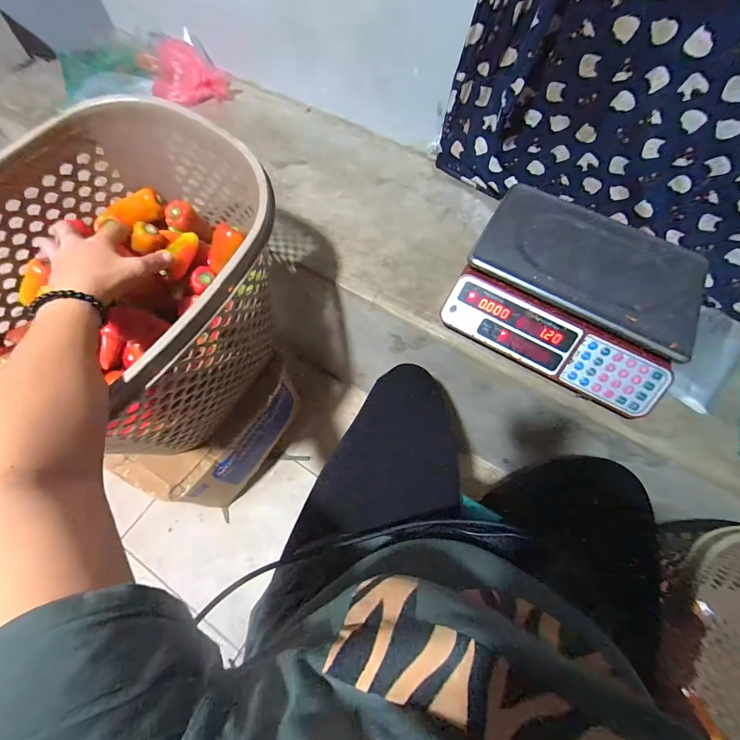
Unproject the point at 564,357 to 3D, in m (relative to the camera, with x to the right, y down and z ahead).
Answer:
(0.303, -0.022, 0.550)

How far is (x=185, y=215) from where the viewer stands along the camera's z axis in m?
0.494

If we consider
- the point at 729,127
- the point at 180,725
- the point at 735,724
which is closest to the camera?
the point at 180,725

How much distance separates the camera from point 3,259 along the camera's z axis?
43.1 centimetres

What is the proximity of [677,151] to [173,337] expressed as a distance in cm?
82.6

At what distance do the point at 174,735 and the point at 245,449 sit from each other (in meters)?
0.646

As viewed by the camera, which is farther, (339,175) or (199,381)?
(339,175)

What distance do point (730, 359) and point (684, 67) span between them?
49.0cm

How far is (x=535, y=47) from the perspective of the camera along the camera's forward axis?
53.6 centimetres

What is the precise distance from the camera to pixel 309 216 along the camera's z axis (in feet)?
2.396

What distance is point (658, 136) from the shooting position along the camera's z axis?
0.572m

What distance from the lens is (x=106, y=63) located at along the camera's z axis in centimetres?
92.9

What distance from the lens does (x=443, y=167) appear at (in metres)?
0.783

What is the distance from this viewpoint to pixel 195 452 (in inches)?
26.36

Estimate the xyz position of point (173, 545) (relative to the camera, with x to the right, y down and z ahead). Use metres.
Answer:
(-0.506, 0.447, 0.887)

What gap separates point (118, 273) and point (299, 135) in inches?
25.87

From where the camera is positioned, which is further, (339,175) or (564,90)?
(339,175)

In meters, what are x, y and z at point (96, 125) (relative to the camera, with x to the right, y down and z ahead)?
(-0.353, -0.316, 0.419)

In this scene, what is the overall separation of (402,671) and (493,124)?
0.822 meters

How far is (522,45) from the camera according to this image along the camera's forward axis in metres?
0.540

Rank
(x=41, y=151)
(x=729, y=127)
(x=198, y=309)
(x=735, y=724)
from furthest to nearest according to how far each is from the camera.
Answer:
(x=735, y=724), (x=729, y=127), (x=41, y=151), (x=198, y=309)

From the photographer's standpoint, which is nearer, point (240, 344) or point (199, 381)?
point (199, 381)

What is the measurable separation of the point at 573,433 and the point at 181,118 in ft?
2.564
